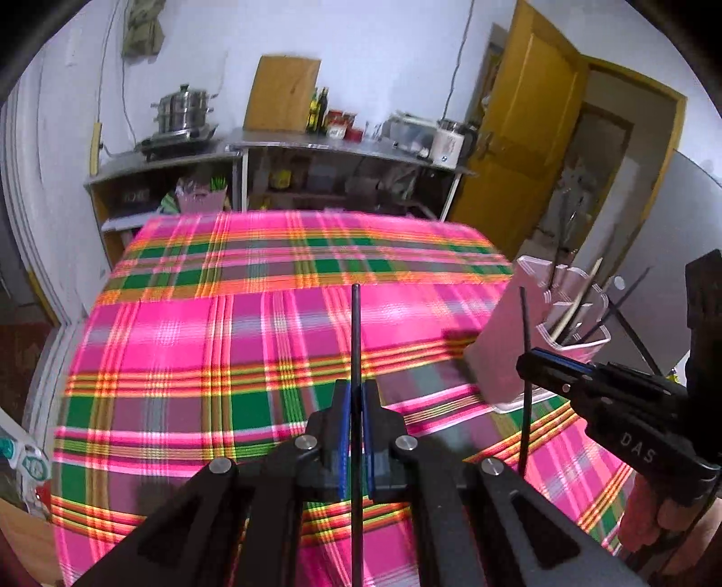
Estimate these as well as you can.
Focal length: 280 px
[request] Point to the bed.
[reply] I can't answer that: there isn't a bed in the photo.
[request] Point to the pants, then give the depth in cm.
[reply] I can't see the pants here.
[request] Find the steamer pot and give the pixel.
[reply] (183, 109)
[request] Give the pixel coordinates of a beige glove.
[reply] I'd need a view that shows the beige glove, and this one doesn't.
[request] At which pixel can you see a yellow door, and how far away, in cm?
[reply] (528, 136), 117.1 centimetres
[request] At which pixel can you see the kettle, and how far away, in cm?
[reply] (449, 142), 106.5 centimetres
